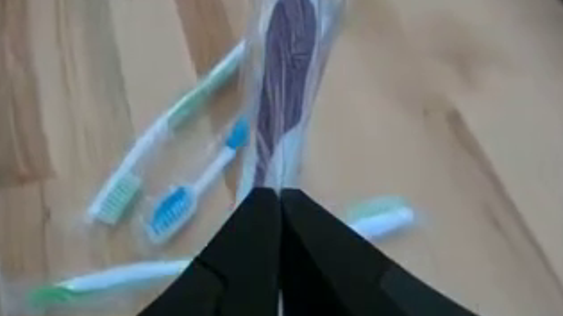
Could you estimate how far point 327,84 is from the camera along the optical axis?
1.098 ft

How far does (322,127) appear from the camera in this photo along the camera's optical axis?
319 mm

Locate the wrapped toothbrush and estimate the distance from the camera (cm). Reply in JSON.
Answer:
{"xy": [274, 161], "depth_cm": 12.3}

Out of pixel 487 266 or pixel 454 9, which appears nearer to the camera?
pixel 487 266

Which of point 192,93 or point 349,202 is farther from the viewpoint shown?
point 192,93

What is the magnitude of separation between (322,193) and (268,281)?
229mm

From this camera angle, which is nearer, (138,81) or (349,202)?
(349,202)

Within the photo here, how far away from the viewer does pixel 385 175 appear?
304mm

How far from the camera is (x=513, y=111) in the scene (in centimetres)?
32.1

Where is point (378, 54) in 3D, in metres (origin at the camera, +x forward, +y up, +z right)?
(0.345, 0.061, 0.056)

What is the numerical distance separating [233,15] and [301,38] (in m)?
0.249

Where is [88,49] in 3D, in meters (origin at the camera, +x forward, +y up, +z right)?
(0.356, 0.069, -0.123)

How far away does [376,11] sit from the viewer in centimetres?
36.2

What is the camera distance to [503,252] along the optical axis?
28.1 centimetres

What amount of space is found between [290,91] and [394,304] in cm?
6.8

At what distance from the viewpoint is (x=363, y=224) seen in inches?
11.26

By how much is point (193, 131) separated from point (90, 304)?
0.106 meters

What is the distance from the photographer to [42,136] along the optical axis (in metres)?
0.323
